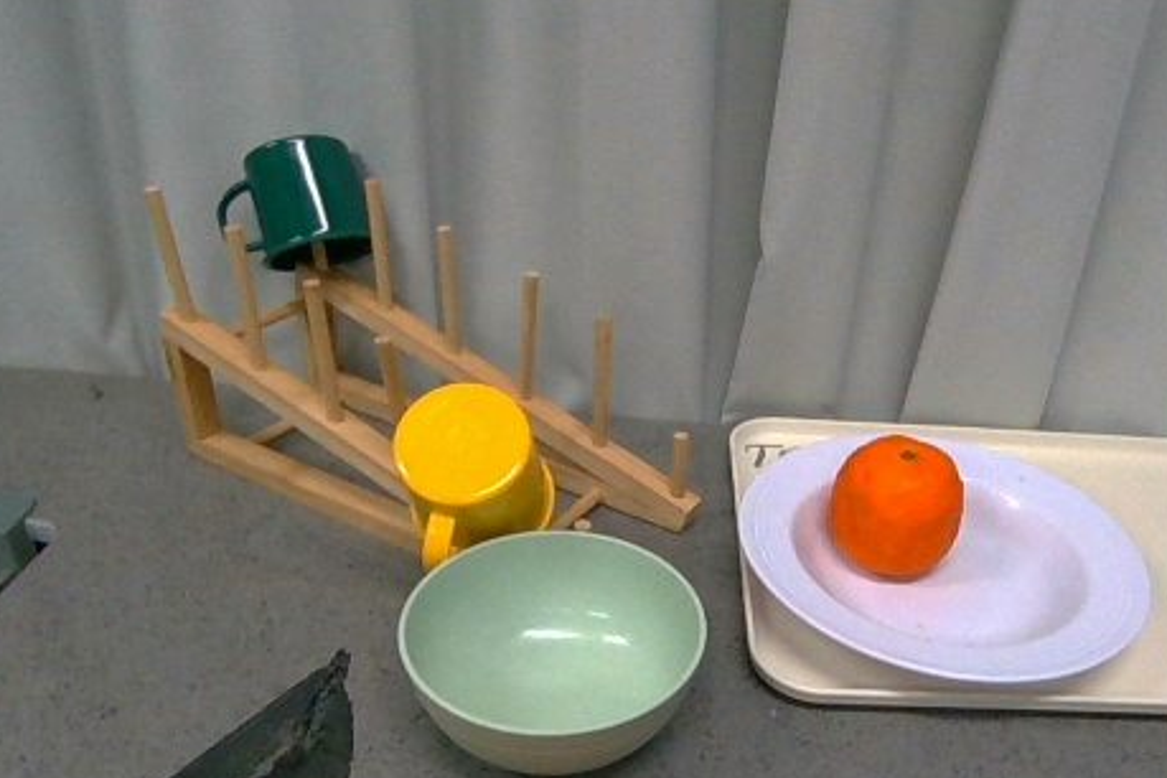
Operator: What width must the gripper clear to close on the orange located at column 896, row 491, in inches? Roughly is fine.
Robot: ~3 in
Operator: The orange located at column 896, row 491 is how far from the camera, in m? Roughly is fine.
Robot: ~0.55 m
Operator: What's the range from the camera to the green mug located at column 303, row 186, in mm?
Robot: ~654 mm
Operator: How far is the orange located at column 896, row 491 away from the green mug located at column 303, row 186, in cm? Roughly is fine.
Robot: ~43 cm
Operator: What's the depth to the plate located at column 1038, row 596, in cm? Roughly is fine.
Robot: ~59 cm
